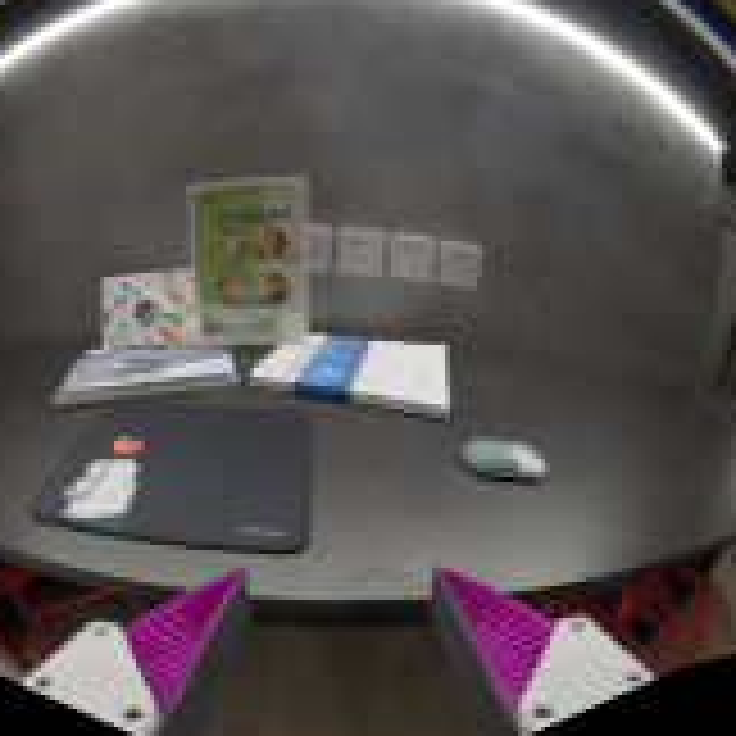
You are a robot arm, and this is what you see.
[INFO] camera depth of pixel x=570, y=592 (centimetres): 30
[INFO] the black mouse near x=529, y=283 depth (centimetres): Can't see any black mouse
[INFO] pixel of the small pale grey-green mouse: x=502, y=461
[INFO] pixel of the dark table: x=415, y=529
